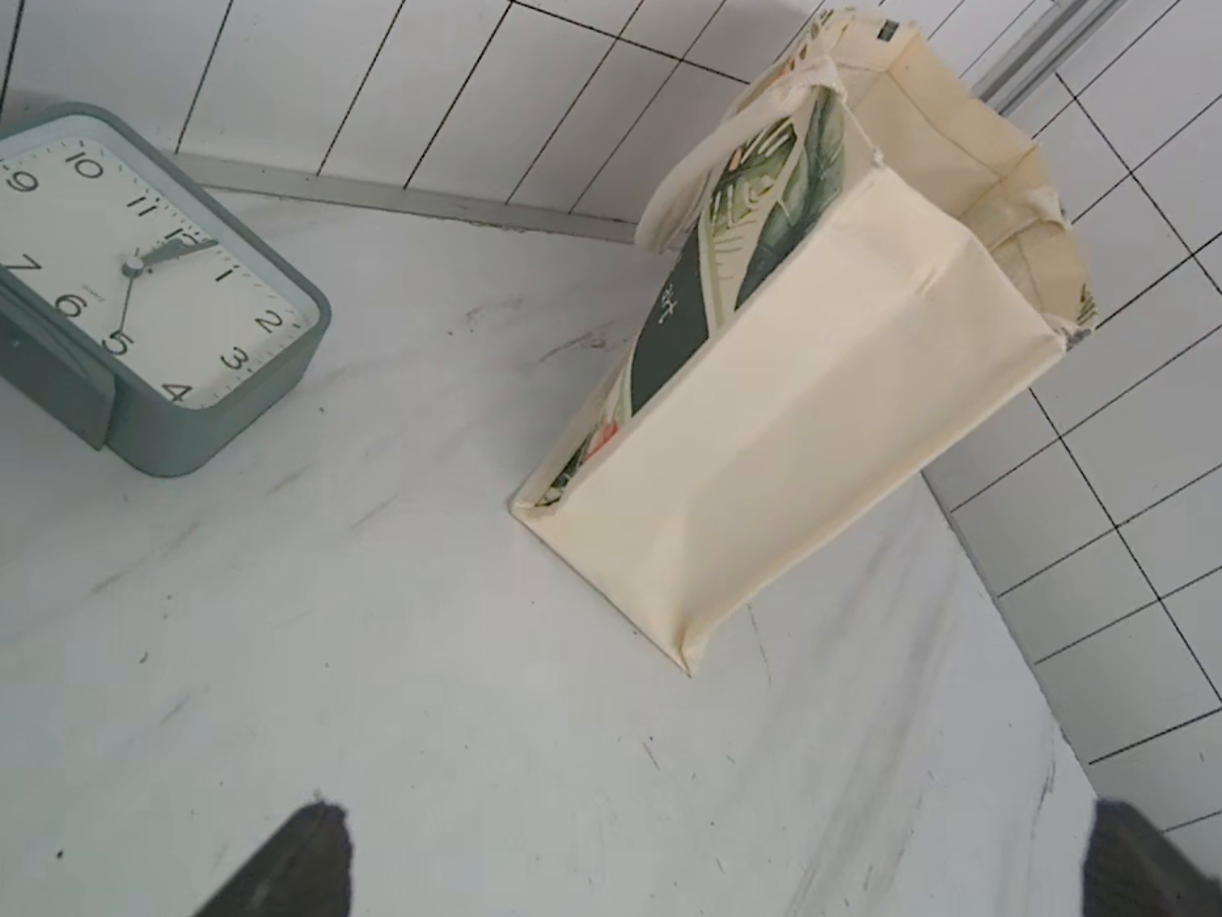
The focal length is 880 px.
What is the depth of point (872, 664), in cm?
58.6
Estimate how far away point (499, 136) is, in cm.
59.3
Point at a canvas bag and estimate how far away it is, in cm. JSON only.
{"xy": [875, 291], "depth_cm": 38.2}
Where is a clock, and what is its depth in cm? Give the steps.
Pixel: (97, 280)
Edge pixels: (12, 382), (185, 176)
Apparent size = sqrt((185 - 12)^2 + (382 - 176)^2) = 269 px
True size: about 11.0 cm
Distance from the camera = focal length * true size / apparent size = 880 * 11.0 / 269 = 36.0 cm
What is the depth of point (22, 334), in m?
0.329
